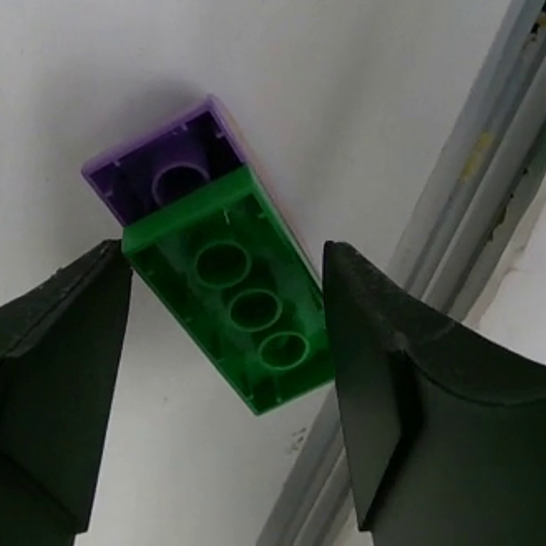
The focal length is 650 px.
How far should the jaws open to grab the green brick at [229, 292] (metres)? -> roughly 0.031 metres
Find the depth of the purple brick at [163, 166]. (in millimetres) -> roughly 137 millimetres
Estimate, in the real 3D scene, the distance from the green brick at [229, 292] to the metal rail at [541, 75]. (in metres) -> roughly 0.103 metres
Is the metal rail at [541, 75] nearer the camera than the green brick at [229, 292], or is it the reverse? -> the green brick
